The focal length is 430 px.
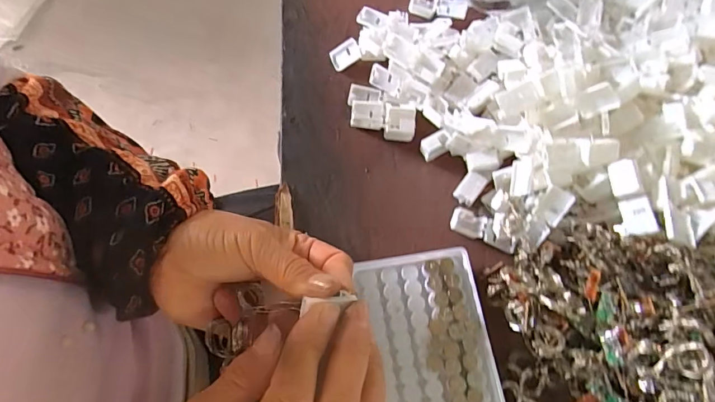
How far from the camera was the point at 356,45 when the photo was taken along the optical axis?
394 mm

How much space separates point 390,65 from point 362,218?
13.6 centimetres

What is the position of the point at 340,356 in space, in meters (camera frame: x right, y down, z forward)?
(-0.007, 0.071, 0.196)

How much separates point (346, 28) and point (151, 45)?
105.6cm

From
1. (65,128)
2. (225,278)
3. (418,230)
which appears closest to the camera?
(225,278)

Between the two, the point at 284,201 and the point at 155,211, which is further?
the point at 284,201

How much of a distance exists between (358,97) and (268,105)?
0.93 meters

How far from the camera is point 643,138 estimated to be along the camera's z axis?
0.33 m

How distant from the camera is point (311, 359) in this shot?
19.3 centimetres

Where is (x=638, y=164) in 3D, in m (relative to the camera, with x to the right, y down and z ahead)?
(0.213, -0.028, 0.330)

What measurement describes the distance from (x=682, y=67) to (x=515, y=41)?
13.2cm

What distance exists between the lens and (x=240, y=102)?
124.9 centimetres

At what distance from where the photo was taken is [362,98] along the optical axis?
38.3cm

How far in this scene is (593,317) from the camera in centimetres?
31.6

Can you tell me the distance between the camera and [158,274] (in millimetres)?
242

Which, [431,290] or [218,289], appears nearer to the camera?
[218,289]

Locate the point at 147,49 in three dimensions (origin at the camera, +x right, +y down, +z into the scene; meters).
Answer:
(-0.609, -0.440, 1.260)

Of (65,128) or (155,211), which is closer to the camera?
(155,211)

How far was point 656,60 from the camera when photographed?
35.4 centimetres

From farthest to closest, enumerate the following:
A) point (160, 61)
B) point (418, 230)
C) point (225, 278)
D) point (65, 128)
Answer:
point (160, 61) > point (418, 230) > point (65, 128) > point (225, 278)

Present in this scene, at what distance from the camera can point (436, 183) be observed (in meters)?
0.38

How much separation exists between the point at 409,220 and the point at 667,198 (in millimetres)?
186

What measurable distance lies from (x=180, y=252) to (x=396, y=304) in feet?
0.52
